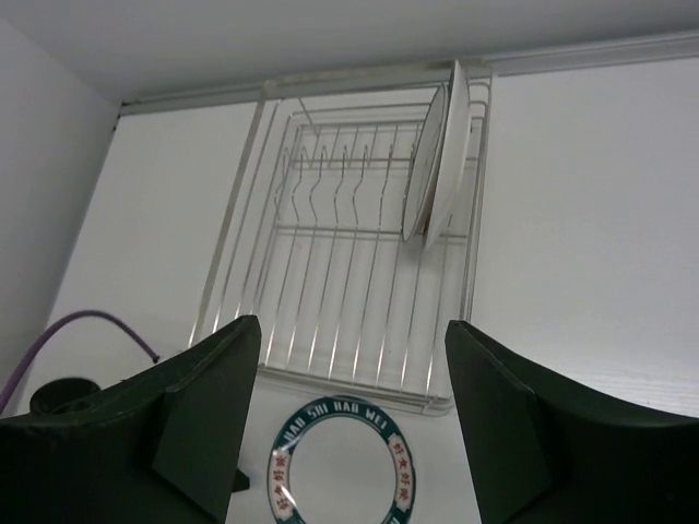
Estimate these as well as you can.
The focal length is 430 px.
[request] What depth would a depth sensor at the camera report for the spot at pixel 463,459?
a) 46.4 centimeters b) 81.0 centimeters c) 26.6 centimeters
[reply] a) 46.4 centimeters
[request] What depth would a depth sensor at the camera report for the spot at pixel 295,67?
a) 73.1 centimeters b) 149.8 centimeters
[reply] a) 73.1 centimeters
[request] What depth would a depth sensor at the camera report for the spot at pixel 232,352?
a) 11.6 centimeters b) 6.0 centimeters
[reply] a) 11.6 centimeters
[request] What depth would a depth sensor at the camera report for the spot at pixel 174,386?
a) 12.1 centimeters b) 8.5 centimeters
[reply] b) 8.5 centimeters
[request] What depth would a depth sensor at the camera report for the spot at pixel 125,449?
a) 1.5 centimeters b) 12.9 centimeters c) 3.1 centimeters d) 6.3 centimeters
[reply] d) 6.3 centimeters
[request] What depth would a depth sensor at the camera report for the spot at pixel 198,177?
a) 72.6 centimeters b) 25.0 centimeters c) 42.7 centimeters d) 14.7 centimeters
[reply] a) 72.6 centimeters
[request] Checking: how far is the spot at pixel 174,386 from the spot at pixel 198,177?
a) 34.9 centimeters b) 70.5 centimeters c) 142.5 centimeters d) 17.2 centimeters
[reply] b) 70.5 centimeters
